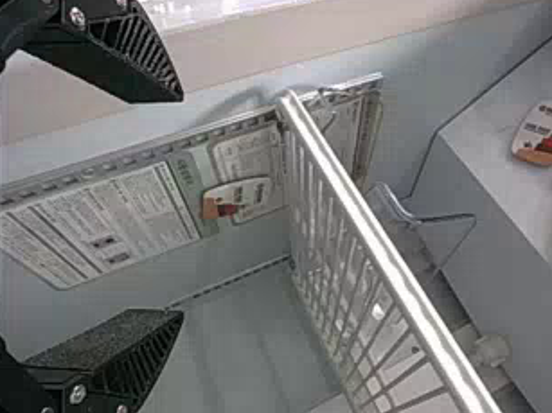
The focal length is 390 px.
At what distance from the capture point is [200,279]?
50.4 cm

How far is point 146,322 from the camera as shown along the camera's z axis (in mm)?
171

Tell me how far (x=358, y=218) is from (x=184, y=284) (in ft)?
1.09

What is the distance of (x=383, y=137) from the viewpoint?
41.2 cm

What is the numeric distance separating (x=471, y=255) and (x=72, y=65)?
1.480 feet

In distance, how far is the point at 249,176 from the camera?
379mm

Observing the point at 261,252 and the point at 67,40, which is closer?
the point at 67,40

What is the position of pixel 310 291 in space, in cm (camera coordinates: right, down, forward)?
(4.5, 11.0, 50.3)

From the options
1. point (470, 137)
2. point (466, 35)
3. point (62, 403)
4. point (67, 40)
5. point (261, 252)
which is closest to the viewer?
point (62, 403)

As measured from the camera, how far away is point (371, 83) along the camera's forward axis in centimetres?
33.1

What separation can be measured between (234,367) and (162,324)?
379 millimetres

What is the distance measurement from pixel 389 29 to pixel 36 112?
251mm

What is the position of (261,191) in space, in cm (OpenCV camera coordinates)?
(-1.3, -1.5, 39.2)

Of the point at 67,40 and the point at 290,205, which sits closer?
the point at 67,40

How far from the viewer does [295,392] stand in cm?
49.4

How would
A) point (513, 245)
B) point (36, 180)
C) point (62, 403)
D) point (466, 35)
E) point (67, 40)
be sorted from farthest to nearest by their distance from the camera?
point (513, 245) > point (466, 35) > point (36, 180) > point (67, 40) > point (62, 403)

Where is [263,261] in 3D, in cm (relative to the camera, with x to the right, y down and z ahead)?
(-1.5, 7.4, 53.3)

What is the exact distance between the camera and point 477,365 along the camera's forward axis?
44.6 centimetres

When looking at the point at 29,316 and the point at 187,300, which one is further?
the point at 187,300

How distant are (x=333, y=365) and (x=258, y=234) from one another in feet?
0.64

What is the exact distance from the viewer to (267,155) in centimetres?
36.2

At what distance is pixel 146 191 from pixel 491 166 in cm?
34.4

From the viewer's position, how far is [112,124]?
280 mm
